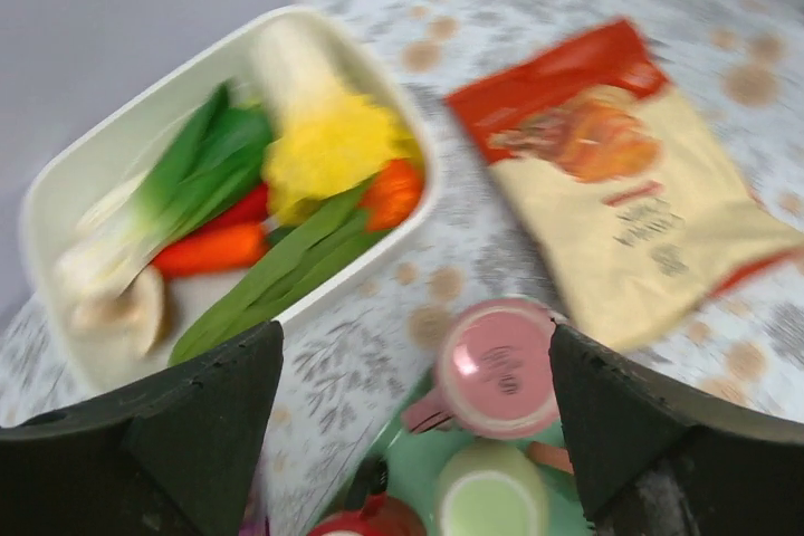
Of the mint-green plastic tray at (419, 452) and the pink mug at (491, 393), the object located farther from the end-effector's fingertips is the mint-green plastic tray.
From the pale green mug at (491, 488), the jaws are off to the left as seen in the photo.
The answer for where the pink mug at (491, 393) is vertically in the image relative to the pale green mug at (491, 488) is up.
